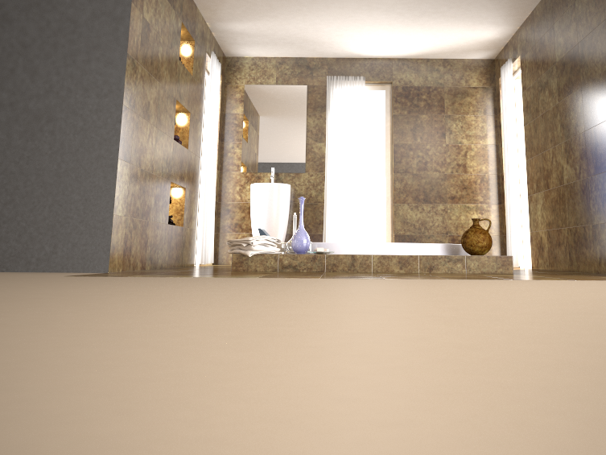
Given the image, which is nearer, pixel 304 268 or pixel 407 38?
pixel 304 268

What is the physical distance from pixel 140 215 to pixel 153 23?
1434 millimetres

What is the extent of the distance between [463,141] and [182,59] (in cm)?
355

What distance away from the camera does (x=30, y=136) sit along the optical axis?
4613 mm

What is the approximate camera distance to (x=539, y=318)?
1429 millimetres

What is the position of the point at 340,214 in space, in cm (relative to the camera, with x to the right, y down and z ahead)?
(44, -16, 826)

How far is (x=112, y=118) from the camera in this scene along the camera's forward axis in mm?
4589

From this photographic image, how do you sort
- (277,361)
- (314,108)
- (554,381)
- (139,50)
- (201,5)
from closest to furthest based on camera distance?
(554,381) < (277,361) < (139,50) < (201,5) < (314,108)

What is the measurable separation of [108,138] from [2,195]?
0.74 metres

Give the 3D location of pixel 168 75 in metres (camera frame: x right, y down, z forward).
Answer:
(-1.12, -1.25, 5.72)

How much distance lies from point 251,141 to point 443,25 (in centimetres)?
272

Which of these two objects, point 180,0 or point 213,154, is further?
point 213,154

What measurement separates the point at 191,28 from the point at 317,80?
2.29 m

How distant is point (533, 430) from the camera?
20.6 inches

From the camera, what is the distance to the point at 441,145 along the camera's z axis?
8279 mm

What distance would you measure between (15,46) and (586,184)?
4268 mm

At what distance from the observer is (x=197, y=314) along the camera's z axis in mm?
1496

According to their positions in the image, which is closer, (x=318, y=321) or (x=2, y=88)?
(x=318, y=321)

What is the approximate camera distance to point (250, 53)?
8293mm

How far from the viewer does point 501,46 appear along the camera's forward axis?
7.74 metres

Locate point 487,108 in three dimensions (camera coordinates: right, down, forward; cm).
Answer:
(224, -142, 826)

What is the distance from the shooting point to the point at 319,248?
201 inches

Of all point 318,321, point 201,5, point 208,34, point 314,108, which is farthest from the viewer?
point 314,108
